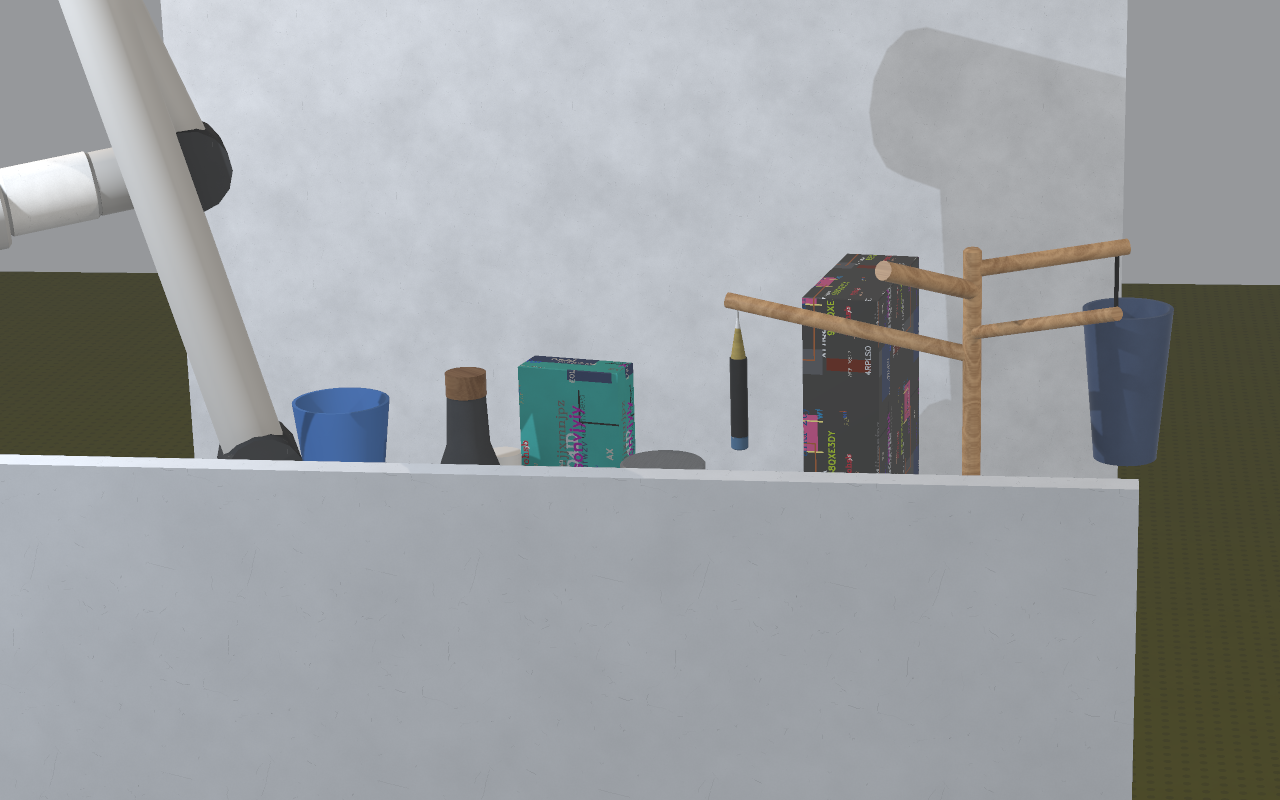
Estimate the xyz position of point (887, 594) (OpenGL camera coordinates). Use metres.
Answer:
(0.147, -0.116, -1.649)

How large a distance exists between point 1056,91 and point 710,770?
1.084 metres

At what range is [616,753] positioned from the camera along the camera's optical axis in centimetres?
170.6

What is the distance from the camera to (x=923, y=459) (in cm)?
270.8

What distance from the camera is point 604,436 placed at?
2298mm

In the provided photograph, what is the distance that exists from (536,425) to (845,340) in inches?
10.59

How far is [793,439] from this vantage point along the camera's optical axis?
8.934 ft

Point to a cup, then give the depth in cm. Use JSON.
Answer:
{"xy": [1127, 379], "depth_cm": 201.7}

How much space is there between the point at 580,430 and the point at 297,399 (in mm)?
268

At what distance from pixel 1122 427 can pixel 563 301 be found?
0.821 meters

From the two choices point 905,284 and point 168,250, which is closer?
point 905,284

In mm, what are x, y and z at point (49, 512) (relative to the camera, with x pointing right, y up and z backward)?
(-366, -70, -1721)

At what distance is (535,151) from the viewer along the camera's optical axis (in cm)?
268.4

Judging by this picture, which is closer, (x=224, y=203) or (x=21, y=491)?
(x=21, y=491)

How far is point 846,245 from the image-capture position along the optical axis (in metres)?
2.661

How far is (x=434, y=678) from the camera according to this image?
1711 mm

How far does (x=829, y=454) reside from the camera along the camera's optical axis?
2.297 meters

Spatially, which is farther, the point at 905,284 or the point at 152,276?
the point at 152,276
